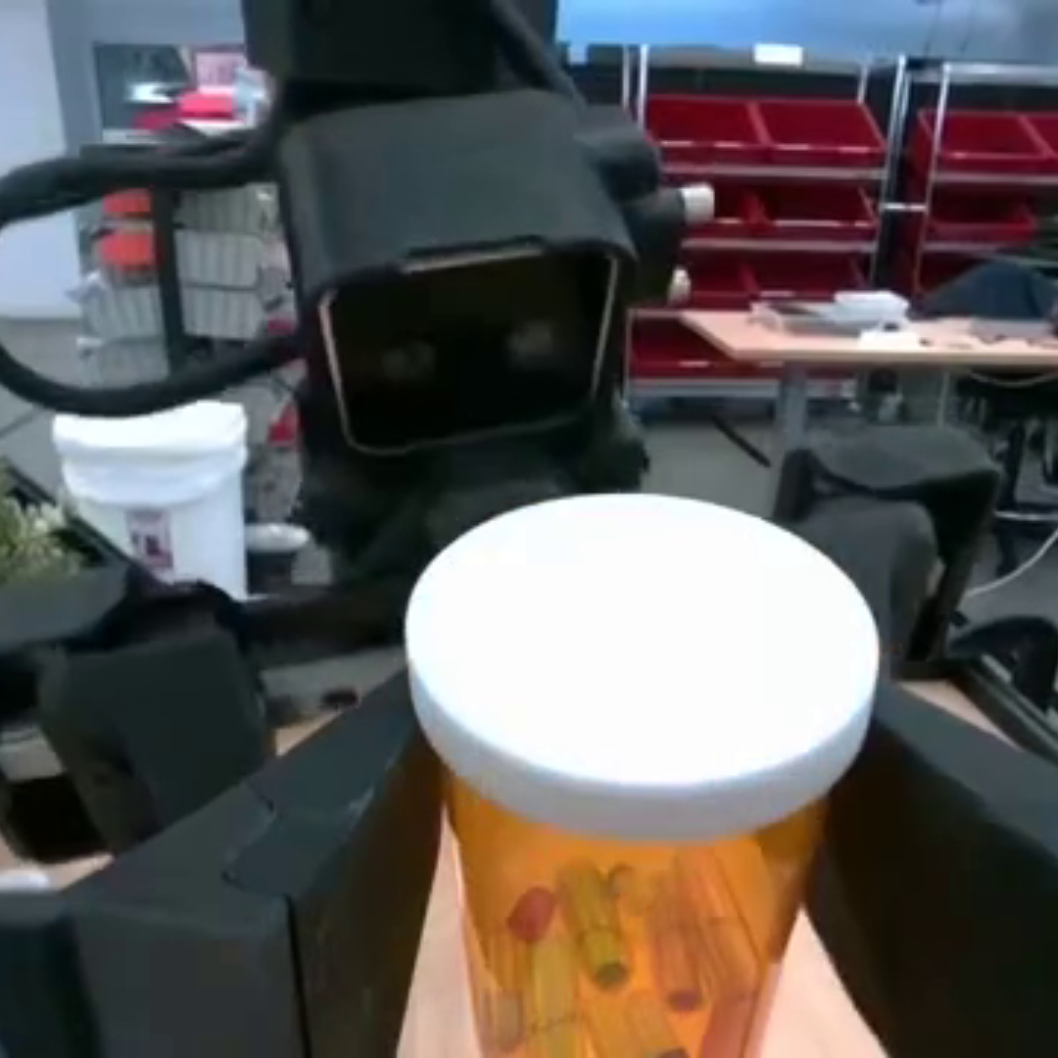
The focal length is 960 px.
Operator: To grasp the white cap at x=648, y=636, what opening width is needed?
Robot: About 4.3cm.
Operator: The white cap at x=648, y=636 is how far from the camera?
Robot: About 9.1cm.
